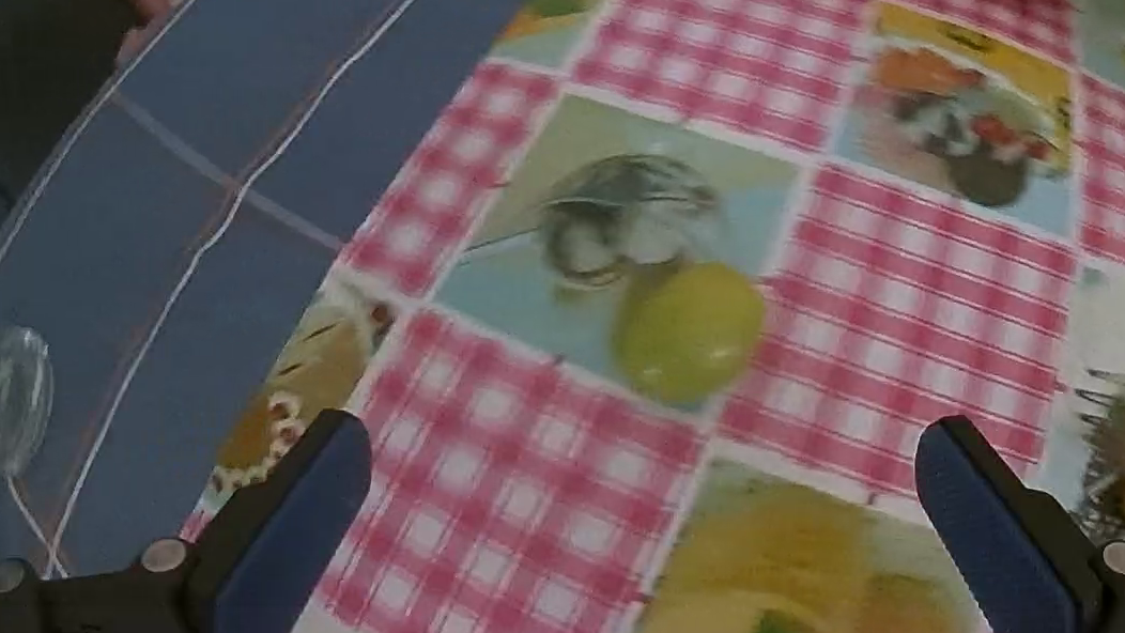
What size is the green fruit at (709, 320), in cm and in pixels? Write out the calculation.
Physical size ≈ 4.9 cm
Edge pixels: (624, 374), (757, 291)
Apparent size = sqrt((757 - 624)^2 + (374 - 291)^2) = 157 px
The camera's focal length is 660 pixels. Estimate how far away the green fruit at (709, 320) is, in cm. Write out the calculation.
Depth = focal length * physical size / apparent size = 660 * 4.9 / 157 = 20.6 cm
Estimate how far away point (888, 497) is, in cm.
19.2
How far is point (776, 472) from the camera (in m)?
0.201
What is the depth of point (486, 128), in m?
0.283
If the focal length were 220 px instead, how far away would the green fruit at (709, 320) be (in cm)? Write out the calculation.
Depth = focal length * physical size / apparent size = 220 * 4.9 / 157 = 6.9 cm
